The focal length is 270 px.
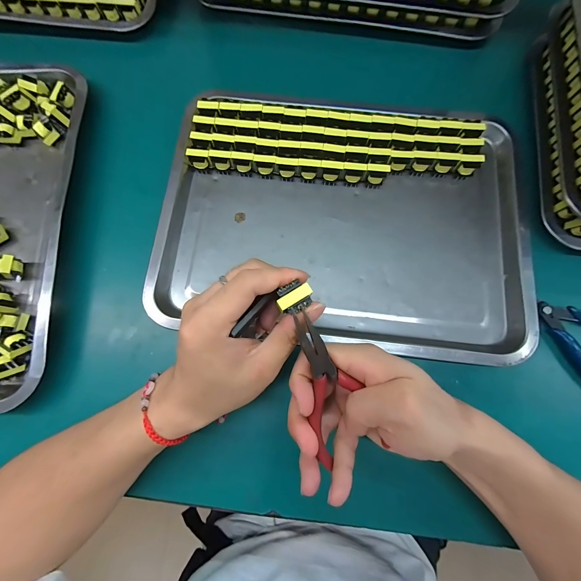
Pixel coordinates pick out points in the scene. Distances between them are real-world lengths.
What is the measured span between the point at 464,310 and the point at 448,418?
0.15 meters

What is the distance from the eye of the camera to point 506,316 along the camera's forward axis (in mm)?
273

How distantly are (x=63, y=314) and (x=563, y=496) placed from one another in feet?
1.41

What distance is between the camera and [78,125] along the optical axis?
1.011ft

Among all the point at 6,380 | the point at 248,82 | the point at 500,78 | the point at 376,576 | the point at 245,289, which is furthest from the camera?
the point at 248,82

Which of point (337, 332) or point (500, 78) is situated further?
point (500, 78)

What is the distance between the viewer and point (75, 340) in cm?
28.9

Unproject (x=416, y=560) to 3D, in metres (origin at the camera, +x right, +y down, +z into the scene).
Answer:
(0.168, 0.360, 0.365)

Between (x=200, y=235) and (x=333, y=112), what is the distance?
0.20 meters

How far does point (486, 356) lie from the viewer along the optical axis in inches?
10.01

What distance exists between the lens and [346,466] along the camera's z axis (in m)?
0.19

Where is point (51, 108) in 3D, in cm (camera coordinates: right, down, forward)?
(-26.9, -20.5, 30.8)

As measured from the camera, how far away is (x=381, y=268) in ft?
0.96

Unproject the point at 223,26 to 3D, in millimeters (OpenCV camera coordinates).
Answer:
(-95, -373, 388)

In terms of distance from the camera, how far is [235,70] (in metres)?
0.42

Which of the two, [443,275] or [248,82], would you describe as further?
[248,82]

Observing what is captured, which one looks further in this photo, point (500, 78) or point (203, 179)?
point (500, 78)

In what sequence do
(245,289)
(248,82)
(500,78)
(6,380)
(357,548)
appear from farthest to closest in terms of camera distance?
(248,82) → (500,78) → (357,548) → (6,380) → (245,289)

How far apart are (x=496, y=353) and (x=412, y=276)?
10.2 cm

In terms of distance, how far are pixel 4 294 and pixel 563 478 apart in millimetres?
493

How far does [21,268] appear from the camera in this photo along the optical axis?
0.29 metres

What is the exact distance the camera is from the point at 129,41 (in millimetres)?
367

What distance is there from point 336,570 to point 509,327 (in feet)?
1.05
